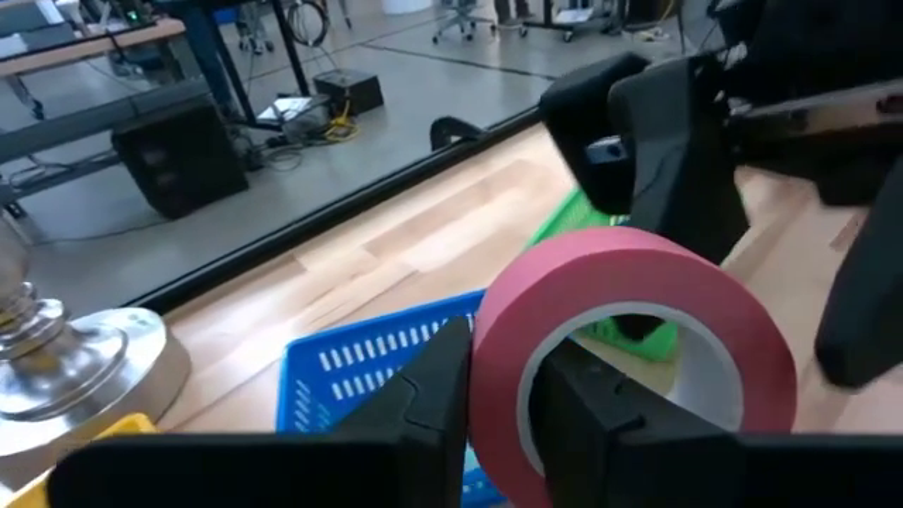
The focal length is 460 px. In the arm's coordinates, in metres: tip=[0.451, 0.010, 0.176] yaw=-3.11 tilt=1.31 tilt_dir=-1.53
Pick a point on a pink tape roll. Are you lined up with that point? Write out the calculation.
Pink tape roll: at (603, 273)
Where the gripper would land, going straight down: (497, 338)
Error right in the image ≈ 0.018 m
Error up in the image ≈ -0.013 m (measured in the arm's xy plane; from this camera angle, the point appears above the landing spot)
Image right, in the arm's axes = (cos(yaw), sin(yaw)) = (cos(-3.11), sin(-3.11)) = (-1.000, -0.032)
Image up, in the arm's axes = (-sin(yaw), cos(yaw)) = (0.032, -1.000)
Move = error right × image right + error up × image up = 0.018 × (-1.000, -0.032) + (-0.013) × (0.032, -1.000) = (-0.018, 0.012) m
New position = tip + move = (0.451, 0.010) + (-0.018, 0.012) = (0.433, 0.022) m
Distance to move = √((-0.018)² + 0.012²) = 0.022 m
Lined up (within 0.02 m)? 0.022 ≥ 0.02, so no
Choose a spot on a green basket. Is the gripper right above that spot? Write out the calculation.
Green basket: at (574, 216)
Where the gripper would land, going straight down: (497, 338)
Error right in the image ≈ 0.079 m
Error up in the image ≈ 0.238 m
Image right, in the arm's axes = (cos(yaw), sin(yaw)) = (cos(-3.11), sin(-3.11)) = (-1.000, -0.032)
Image up, in the arm's axes = (-sin(yaw), cos(yaw)) = (0.032, -1.000)
Move = error right × image right + error up × image up = 0.079 × (-1.000, -0.032) + 0.238 × (0.032, -1.000) = (-0.071, -0.241) m
New position = tip + move = (0.451, 0.010) + (-0.071, -0.241) = (0.380, -0.231) m
Distance to move = √((-0.071)² + (-0.241)²) = 0.251 m
Lined up (within 0.02 m)? 0.251 ≥ 0.02, so no
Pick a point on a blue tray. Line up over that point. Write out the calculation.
Blue tray: at (340, 361)
Where the gripper would land, going straight down: (497, 338)
Error right in the image ≈ -0.088 m
Error up in the image ≈ 0.116 m (measured in the arm's xy plane; from this camera angle, the point appears below the landing spot)
Image right, in the arm's axes = (cos(yaw), sin(yaw)) = (cos(-3.11), sin(-3.11)) = (-1.000, -0.032)
Image up, in the arm's axes = (-sin(yaw), cos(yaw)) = (0.032, -1.000)
Move = error right × image right + error up × image up = -0.088 × (-1.000, -0.032) + 0.116 × (0.032, -1.000) = (0.092, -0.113) m
New position = tip + move = (0.451, 0.010) + (0.092, -0.113) = (0.543, -0.103) m
Distance to move = √(0.092² + (-0.113)²) = 0.146 m
Lined up to begin with (within 0.02 m)? 0.146 ≥ 0.02, so no
